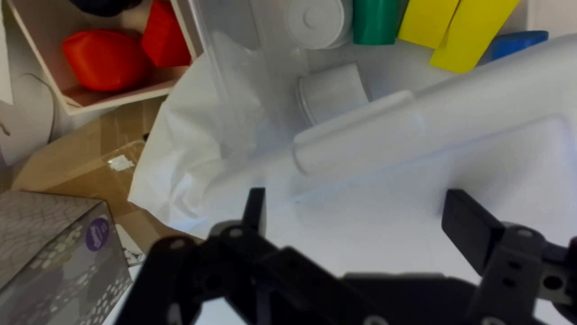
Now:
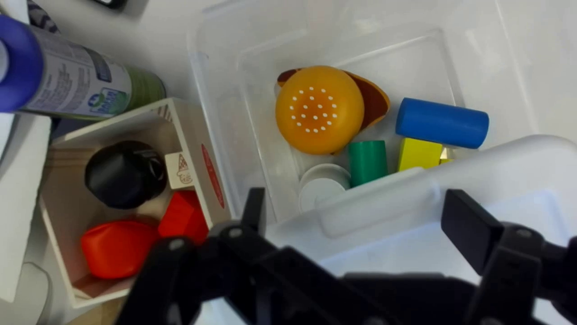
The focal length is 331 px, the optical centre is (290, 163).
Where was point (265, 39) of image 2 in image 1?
out of view
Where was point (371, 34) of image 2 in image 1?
out of view
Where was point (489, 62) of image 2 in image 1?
out of view
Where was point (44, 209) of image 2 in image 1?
[13, 8]
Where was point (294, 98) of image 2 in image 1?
out of view
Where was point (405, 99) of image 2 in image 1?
out of view
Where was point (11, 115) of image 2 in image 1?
out of view
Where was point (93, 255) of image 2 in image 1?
[77, 65]
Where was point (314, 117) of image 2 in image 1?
out of view
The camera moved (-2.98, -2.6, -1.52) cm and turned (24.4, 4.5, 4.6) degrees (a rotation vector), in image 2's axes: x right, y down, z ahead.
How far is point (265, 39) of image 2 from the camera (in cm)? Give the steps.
Same point in image 1: out of view, so can't triangulate
Depth by eye ≈ 21.7 cm
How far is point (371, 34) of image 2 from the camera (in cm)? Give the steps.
Same point in image 1: out of view, so can't triangulate
Depth by eye ≈ 28.2 cm
